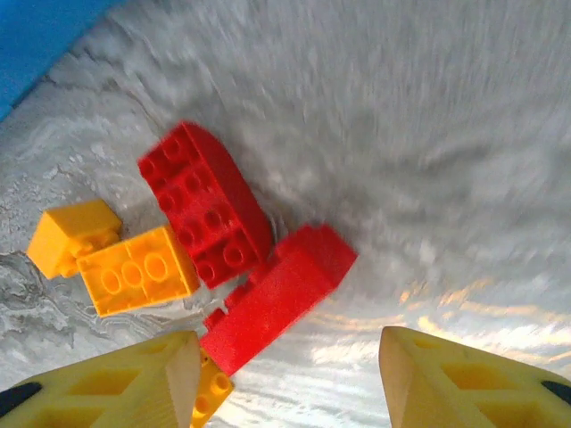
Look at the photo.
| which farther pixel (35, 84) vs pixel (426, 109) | pixel (35, 84) |
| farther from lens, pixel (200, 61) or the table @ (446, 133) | pixel (200, 61) |
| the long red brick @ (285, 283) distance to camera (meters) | 0.117 |
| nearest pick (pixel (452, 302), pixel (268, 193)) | pixel (452, 302) |
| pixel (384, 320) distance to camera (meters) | 0.139 |
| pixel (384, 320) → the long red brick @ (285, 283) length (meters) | 0.050 |
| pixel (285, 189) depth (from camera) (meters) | 0.144 |
